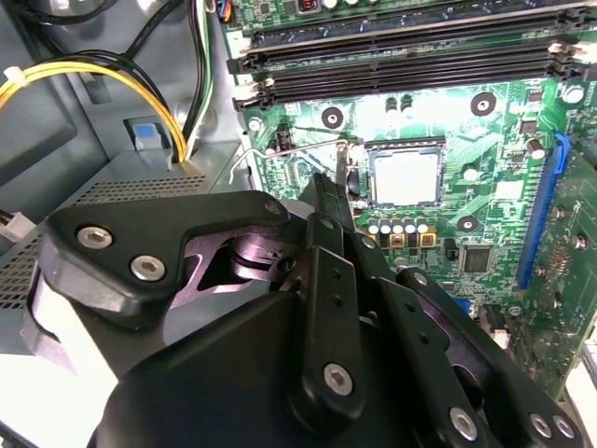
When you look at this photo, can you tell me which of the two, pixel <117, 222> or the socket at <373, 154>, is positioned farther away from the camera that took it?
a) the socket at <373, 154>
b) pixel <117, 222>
a
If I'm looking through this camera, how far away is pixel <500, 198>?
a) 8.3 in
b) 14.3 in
a
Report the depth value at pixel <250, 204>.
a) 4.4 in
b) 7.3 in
a
